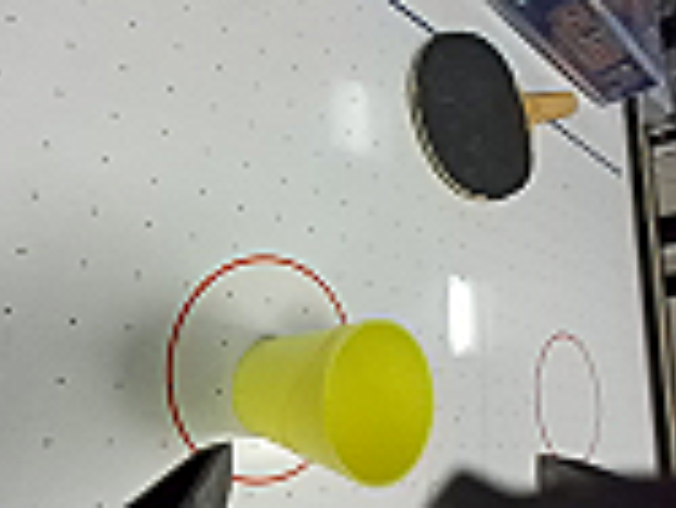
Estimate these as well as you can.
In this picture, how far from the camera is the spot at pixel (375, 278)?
34.6 cm
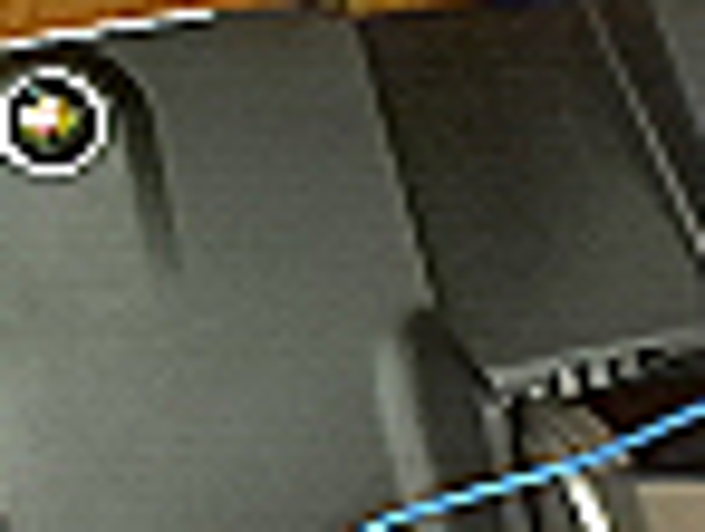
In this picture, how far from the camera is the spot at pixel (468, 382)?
43.2 cm
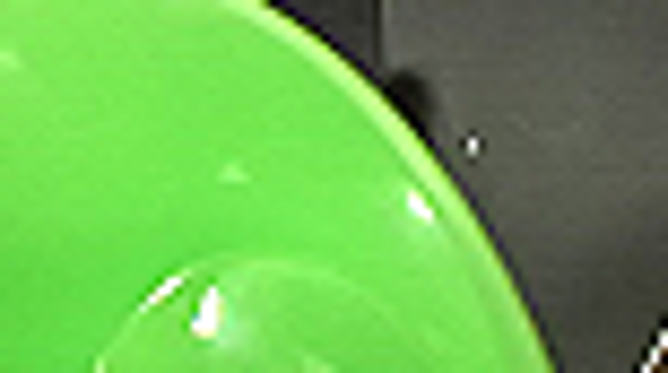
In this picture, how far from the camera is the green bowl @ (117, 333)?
18.9 cm
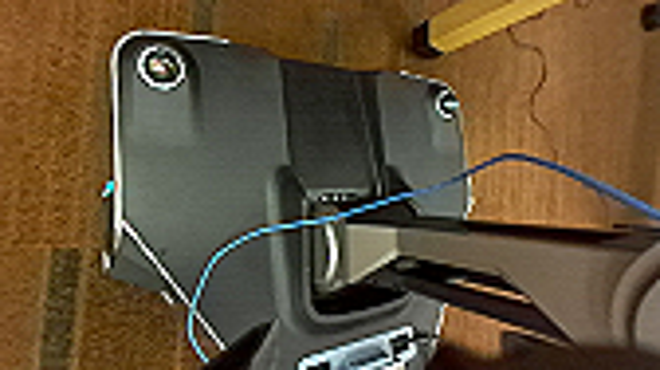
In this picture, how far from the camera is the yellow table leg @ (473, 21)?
90.9 cm
